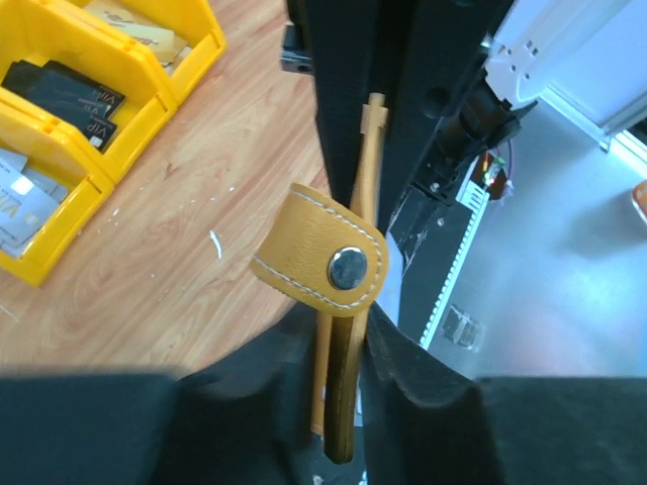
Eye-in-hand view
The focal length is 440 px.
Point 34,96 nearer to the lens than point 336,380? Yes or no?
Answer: No
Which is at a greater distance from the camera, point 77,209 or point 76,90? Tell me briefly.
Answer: My answer is point 76,90.
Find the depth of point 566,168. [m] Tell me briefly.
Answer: About 0.736 meters from the camera.
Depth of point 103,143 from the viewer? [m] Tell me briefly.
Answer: I'd say 0.462 meters.
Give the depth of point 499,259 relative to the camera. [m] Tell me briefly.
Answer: Looks like 0.605 meters.
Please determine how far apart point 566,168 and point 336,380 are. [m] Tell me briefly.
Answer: Straight line: 0.765 meters.
